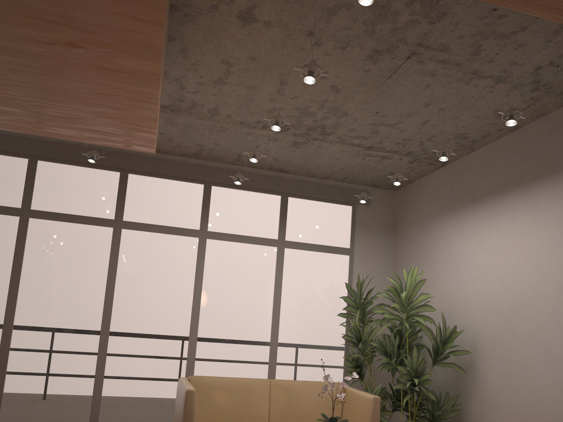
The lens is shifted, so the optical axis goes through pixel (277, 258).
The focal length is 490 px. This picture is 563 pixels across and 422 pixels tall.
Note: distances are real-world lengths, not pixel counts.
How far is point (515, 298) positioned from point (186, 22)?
11.8 ft

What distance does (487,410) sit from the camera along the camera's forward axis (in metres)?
4.63

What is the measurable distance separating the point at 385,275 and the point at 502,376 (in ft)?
8.01

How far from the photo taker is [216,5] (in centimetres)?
316

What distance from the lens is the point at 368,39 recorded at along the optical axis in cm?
340

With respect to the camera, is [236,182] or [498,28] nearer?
[498,28]

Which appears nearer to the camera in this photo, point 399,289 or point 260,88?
point 260,88

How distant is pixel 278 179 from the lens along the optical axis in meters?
6.39

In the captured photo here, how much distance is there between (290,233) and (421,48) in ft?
10.7

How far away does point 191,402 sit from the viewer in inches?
158

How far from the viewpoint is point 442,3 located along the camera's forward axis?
299cm

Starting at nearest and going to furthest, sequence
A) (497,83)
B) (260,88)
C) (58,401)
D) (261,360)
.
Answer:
(497,83) < (260,88) < (58,401) < (261,360)

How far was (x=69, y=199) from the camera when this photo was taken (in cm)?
571

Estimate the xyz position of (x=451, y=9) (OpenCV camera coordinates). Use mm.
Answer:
(1087, -1554, 3034)

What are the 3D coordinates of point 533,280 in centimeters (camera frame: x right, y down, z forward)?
(224, 20, 425)

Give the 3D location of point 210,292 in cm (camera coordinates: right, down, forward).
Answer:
(-83, 43, 602)

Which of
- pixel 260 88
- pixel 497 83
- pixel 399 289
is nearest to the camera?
pixel 497 83

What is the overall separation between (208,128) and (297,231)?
6.20 feet

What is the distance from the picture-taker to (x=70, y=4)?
2023mm

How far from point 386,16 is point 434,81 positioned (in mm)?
939

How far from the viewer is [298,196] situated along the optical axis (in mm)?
6474

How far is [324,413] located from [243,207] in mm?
2762

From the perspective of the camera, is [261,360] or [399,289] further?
[261,360]
